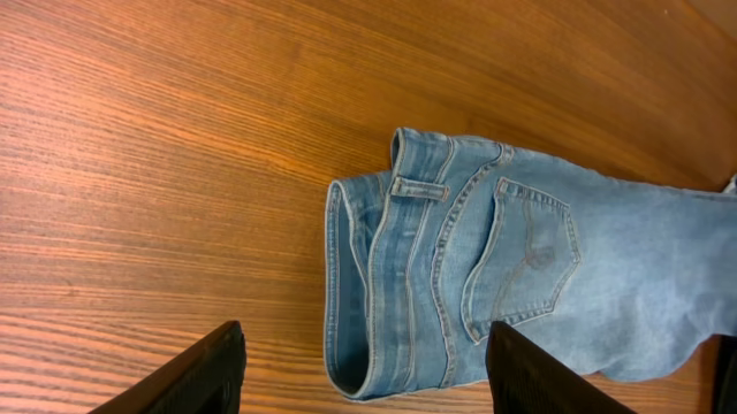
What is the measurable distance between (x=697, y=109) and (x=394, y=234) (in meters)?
0.509

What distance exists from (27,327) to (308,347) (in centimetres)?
17.0

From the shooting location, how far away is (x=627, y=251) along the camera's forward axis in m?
0.403

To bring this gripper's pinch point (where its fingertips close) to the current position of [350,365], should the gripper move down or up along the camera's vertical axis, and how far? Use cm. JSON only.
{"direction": "down", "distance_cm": 8.1}

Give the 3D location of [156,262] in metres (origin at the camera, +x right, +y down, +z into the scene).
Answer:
(-0.139, 0.036, 0.241)

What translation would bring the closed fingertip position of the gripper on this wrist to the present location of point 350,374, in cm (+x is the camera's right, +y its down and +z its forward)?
(-1.3, 8.8, 17.7)

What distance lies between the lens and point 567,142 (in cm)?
40.0

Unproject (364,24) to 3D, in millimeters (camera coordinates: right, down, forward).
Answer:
(-4, -150, 305)

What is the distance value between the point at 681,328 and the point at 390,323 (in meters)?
0.409

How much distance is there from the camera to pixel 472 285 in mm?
319

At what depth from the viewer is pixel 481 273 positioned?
0.323 m

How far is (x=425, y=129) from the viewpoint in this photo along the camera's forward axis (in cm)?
32.6

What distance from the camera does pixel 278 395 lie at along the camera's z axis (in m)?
0.272

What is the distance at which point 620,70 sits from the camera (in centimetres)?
43.9

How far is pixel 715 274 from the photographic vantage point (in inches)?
18.26

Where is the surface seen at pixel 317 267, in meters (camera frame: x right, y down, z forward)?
(-0.040, 0.045, 0.285)

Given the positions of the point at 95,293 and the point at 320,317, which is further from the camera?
the point at 320,317

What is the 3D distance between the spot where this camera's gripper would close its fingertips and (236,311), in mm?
194

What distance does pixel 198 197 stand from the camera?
252 millimetres

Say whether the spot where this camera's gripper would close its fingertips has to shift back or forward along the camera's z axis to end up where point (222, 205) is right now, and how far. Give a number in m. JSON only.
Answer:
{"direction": "forward", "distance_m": 0.163}

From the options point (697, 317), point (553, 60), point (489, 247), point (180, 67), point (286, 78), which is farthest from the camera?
point (697, 317)

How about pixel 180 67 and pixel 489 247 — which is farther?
pixel 489 247

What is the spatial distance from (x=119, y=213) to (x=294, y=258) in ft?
0.381

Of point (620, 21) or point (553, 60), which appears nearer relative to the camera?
point (553, 60)

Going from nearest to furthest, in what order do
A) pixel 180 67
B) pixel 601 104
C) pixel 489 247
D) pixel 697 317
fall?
pixel 180 67, pixel 489 247, pixel 601 104, pixel 697 317

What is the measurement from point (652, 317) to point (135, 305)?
51.6 centimetres

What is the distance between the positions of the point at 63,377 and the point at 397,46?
13.01 inches
